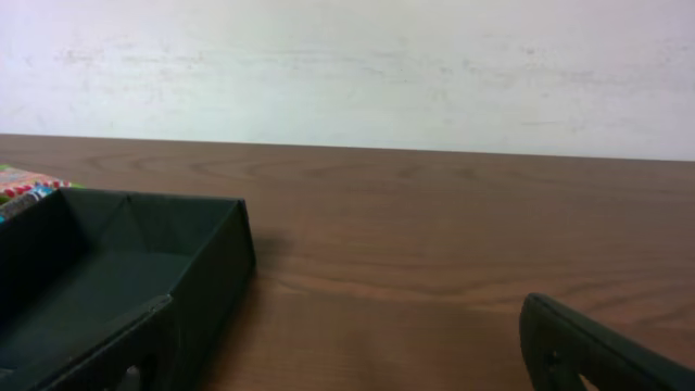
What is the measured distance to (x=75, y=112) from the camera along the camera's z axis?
70.0cm

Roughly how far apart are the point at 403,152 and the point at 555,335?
20.97 inches

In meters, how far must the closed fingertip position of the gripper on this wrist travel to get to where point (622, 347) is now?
0.060

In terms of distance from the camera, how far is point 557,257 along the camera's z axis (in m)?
0.363

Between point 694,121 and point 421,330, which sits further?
point 694,121

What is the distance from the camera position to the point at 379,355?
0.271m

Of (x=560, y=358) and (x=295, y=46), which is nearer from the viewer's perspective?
(x=560, y=358)

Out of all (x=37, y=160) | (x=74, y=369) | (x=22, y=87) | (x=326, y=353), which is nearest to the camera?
(x=74, y=369)

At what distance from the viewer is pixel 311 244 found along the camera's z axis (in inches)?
15.31

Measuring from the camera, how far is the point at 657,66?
503 millimetres

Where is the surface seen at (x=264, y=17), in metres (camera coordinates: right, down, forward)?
(-0.128, -0.282, 0.564)

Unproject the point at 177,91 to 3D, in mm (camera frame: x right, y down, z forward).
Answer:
(-307, -188, 645)

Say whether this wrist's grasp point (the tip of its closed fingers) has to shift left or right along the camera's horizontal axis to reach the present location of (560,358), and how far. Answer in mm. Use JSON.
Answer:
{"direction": "right", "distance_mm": 49}

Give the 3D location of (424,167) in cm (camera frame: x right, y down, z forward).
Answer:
(12.4, -4.0, 54.9)

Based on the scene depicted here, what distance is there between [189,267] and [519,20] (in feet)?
1.775

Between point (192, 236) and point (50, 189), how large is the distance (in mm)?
237

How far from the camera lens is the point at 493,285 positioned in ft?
1.091

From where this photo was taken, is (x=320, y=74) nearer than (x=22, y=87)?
Yes

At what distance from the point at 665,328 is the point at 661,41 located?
421mm

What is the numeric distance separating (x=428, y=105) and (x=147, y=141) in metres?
0.522

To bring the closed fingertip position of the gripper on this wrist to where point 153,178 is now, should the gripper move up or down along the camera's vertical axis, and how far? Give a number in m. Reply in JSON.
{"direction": "up", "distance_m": 0.057}

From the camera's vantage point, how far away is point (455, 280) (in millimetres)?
338

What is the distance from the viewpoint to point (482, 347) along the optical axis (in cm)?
27.5

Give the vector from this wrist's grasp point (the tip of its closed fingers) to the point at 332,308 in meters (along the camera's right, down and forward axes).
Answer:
(-0.010, 0.067, 0.216)

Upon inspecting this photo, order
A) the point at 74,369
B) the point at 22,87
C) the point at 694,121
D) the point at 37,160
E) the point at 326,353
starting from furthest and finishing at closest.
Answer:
1. the point at 22,87
2. the point at 37,160
3. the point at 694,121
4. the point at 326,353
5. the point at 74,369

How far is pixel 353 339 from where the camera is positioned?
0.284 metres

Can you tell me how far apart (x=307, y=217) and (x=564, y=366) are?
36.7 cm
